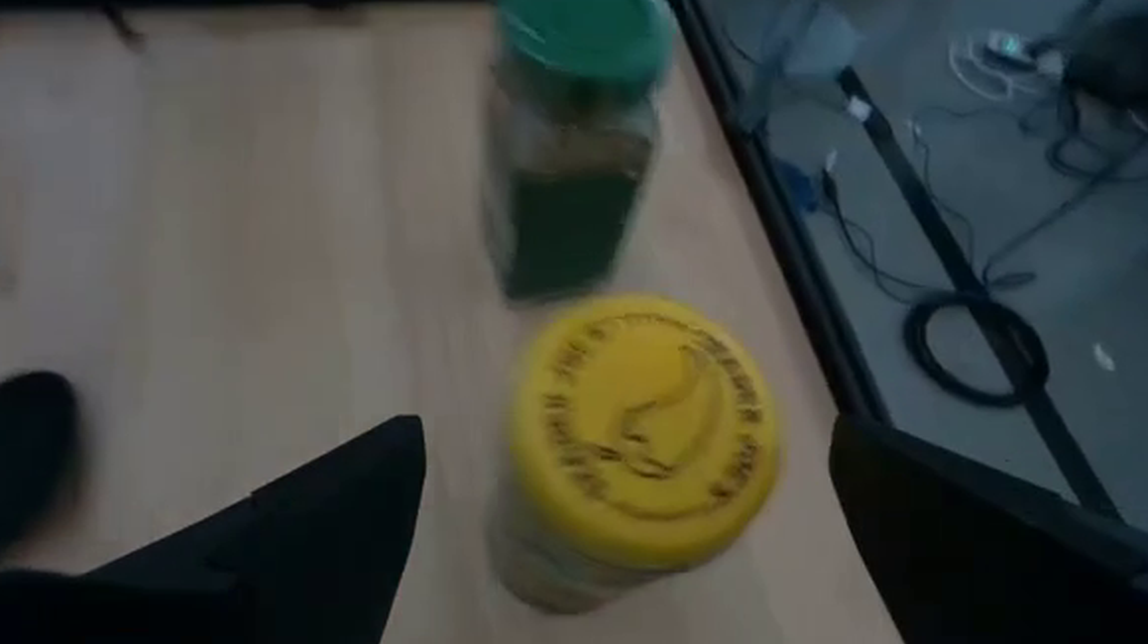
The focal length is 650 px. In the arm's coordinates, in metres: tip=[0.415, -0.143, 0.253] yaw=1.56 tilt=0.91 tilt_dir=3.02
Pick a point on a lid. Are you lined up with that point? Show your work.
Lid: at (647, 452)
Going straight down, the gripper lands at: (628, 440)
Offset right in the picture ≈ 0.003 m
Offset up in the picture ≈ -0.002 m
Picture right, in the arm's axes = (cos(yaw), sin(yaw)) = (cos(1.56), sin(1.56)) = (0.011, 1.000)
Picture up, in the arm's axes = (-sin(yaw), cos(yaw)) = (-1.000, 0.011)
Move = offset right × picture right + offset up × picture up = 0.003 × (0.011, 1.000) + (-0.002) × (-1.000, 0.011) = (0.002, 0.003) m
New position = tip + move = (0.415, -0.143) + (0.002, 0.003) = (0.417, -0.140) m
Distance to move = √(0.002² + 0.003²) = 0.004 m
Lined up (within 0.02 m)? 0.004 < 0.02, so yes
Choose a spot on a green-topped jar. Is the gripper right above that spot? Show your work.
Green-topped jar: at (581, 18)
Going straight down, the gripper lands at: (628, 440)
Offset right in the picture ≈ -0.008 m
Offset up in the picture ≈ 0.110 m
Picture right, in the arm's axes = (cos(yaw), sin(yaw)) = (cos(1.56), sin(1.56)) = (0.011, 1.000)
Picture up, in the arm's axes = (-sin(yaw), cos(yaw)) = (-1.000, 0.011)
Move = offset right × picture right + offset up × picture up = -0.008 × (0.011, 1.000) + 0.110 × (-1.000, 0.011) = (-0.110, -0.007) m
New position = tip + move = (0.415, -0.143) + (-0.110, -0.007) = (0.305, -0.150) m
Distance to move = √((-0.110)² + (-0.007)²) = 0.110 m
Lined up (within 0.02 m)? 0.110 ≥ 0.02, so no
